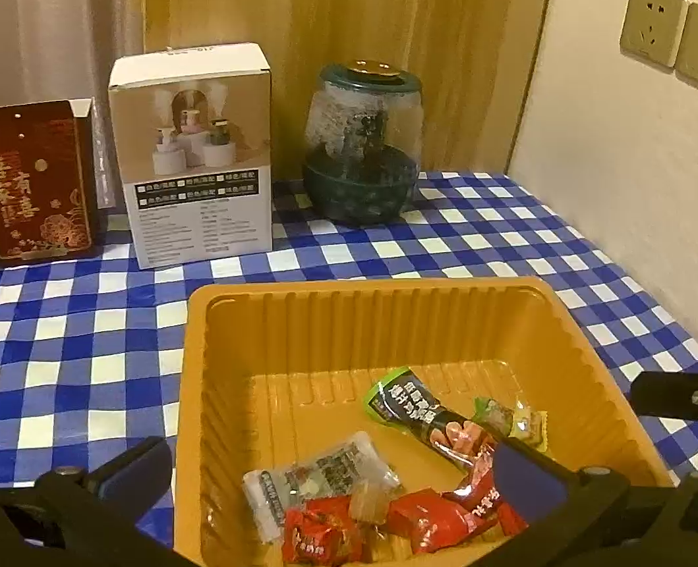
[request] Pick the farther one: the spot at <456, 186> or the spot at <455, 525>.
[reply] the spot at <456, 186>
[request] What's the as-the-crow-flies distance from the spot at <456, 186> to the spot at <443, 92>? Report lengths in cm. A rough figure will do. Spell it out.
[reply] thirteen centimetres
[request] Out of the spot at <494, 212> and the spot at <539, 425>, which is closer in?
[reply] the spot at <539, 425>
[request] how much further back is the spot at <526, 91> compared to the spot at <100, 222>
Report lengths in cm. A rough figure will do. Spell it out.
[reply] fifteen centimetres
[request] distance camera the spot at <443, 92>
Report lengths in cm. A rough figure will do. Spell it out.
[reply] sixty centimetres
